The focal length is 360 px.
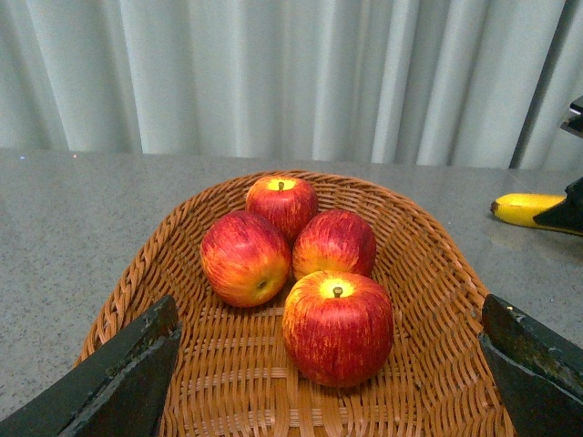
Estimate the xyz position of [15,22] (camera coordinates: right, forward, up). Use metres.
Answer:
(-0.415, 0.544, 0.303)

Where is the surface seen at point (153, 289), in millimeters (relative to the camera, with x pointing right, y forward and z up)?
(-94, 247, -45)

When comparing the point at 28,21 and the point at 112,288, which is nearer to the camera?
the point at 112,288

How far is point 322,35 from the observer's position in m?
0.535

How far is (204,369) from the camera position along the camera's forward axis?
9.55 inches

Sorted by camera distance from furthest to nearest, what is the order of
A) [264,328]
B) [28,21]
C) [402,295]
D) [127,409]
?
1. [28,21]
2. [402,295]
3. [264,328]
4. [127,409]

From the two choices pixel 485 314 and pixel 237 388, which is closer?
pixel 485 314

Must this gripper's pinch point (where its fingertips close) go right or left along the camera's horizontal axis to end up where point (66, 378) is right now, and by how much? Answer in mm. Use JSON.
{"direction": "left", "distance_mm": 51}

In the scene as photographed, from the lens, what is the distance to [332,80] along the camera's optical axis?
1.856 feet

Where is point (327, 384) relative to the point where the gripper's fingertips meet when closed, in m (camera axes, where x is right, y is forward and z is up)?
(0.011, 0.113, -0.077)

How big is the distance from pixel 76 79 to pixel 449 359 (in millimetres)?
633

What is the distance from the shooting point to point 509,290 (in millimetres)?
339

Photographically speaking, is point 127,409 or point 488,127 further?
point 488,127

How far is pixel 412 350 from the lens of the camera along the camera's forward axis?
0.260m

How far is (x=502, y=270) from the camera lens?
14.37 inches

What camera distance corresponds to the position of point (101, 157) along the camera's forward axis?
0.603 metres

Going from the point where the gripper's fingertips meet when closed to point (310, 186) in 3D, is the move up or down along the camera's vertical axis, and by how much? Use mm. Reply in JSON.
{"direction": "up", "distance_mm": 54}

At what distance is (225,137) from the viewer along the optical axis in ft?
2.048

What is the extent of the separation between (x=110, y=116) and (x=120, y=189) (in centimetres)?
19.4

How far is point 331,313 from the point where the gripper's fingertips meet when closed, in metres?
0.105

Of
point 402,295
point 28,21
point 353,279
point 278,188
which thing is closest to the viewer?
point 353,279

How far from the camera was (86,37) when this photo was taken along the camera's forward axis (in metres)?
0.548

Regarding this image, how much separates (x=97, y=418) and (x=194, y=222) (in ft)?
0.883

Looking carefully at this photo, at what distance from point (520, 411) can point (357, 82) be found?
576 millimetres

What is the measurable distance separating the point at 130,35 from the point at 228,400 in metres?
0.520

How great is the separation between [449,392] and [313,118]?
48.4 cm

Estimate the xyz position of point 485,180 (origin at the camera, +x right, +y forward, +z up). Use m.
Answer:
(0.309, 0.574, 0.068)
